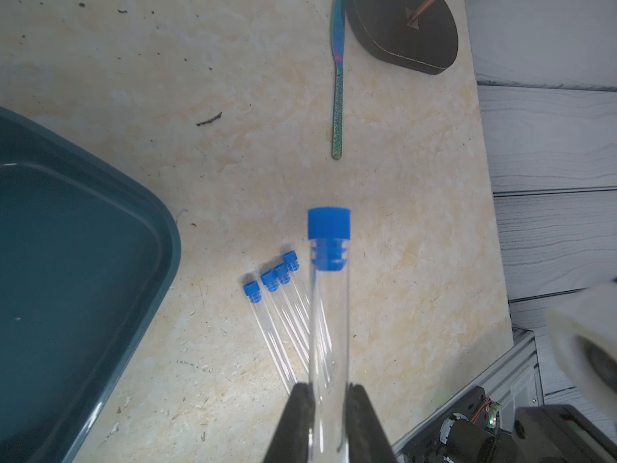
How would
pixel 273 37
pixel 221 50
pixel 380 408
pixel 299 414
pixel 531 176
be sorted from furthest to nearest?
pixel 531 176 > pixel 380 408 > pixel 273 37 > pixel 221 50 > pixel 299 414

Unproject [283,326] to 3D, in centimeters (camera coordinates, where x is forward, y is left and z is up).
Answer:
(29.7, 2.8, -10.4)

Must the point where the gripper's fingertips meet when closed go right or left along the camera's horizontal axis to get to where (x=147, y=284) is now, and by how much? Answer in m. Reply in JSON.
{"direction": "left", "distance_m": 0.149}

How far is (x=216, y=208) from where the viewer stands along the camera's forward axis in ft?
0.91

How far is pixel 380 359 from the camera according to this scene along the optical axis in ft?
1.17

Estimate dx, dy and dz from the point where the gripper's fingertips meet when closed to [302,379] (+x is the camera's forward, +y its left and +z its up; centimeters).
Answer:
(21.0, 1.1, -11.1)

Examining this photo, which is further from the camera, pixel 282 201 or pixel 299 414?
pixel 282 201

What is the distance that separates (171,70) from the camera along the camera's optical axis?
26.7 centimetres

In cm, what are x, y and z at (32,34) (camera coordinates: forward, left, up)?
(22.4, 21.8, 14.5)

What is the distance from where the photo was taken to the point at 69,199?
0.726 feet

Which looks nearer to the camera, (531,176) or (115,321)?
(115,321)

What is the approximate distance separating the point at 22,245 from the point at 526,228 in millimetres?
752

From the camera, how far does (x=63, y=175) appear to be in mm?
221

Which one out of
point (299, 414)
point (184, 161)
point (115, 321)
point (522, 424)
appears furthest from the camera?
point (184, 161)

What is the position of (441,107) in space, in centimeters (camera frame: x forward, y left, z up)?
(45.8, -23.6, 20.4)

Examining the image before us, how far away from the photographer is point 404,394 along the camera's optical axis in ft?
1.23

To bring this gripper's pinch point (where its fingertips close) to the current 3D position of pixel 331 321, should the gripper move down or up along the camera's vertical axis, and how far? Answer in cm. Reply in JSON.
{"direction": "up", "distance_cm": 2.9}

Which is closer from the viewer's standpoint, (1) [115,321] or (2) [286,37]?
(1) [115,321]

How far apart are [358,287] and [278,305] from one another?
11.7 cm

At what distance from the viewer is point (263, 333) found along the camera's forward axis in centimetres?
28.6

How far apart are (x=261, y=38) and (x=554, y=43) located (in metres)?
0.51

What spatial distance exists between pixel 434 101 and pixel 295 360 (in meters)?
0.45

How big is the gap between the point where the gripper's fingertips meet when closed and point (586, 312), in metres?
0.08

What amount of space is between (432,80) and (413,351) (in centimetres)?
42.5

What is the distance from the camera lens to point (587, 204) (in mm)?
464

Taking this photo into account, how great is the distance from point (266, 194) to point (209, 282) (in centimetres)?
10.9

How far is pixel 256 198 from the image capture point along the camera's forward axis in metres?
0.29
